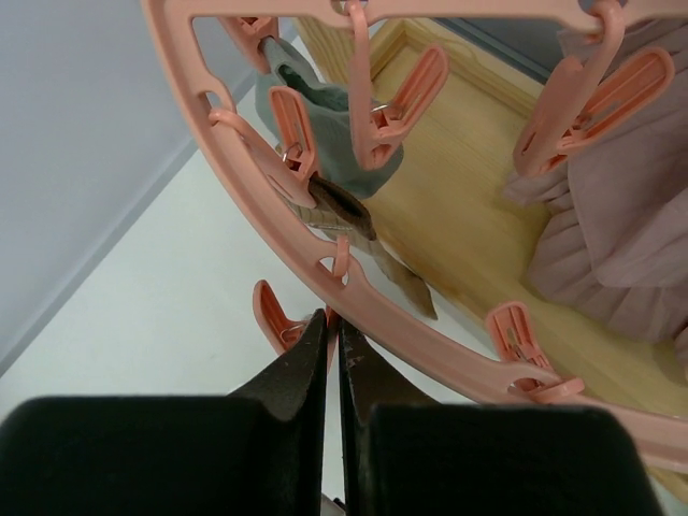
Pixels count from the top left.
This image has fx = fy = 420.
Operator: Please estimate the fingertips' distance from the pink garment at pixel column 610, row 258. In cm, please.
Robot: Approximately 26 centimeters.
